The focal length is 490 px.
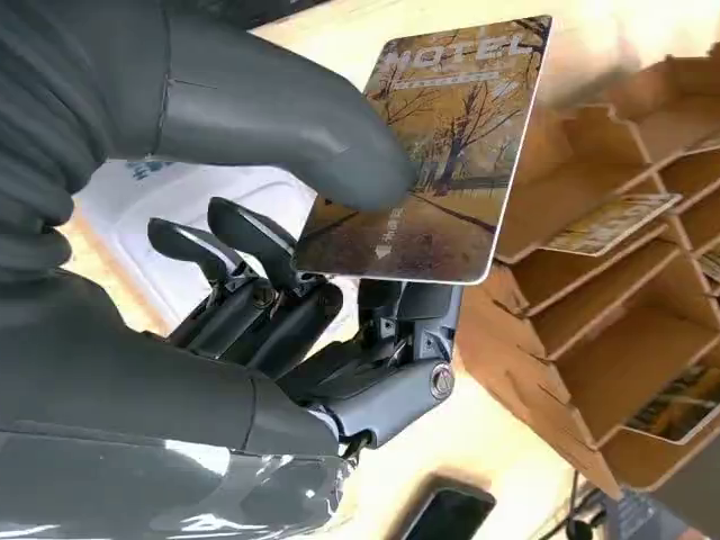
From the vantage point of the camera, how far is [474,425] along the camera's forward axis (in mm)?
373

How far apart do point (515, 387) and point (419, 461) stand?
0.122 meters

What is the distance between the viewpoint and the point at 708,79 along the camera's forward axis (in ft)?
0.931

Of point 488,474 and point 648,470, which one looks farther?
point 488,474

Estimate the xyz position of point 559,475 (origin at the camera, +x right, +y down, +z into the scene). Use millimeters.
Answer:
(191, 197, 446)

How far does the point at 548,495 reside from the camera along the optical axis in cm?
44.8

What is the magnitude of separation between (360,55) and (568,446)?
9.24 inches

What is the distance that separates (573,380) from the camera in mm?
270

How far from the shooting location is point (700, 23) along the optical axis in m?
0.332

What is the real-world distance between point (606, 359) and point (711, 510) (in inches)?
6.85

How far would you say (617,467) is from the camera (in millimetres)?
238

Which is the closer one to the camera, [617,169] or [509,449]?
[617,169]

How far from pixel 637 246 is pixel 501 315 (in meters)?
0.090

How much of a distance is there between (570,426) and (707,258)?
13.0 cm

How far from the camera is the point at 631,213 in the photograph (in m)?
0.207

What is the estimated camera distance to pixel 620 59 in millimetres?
317

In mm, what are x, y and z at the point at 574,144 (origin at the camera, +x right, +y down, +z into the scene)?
(130, -76, 283)

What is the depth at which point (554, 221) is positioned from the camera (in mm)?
232

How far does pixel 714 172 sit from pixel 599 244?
0.125 meters

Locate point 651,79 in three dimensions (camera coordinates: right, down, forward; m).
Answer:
(0.191, -0.125, 0.299)

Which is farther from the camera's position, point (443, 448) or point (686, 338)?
point (443, 448)
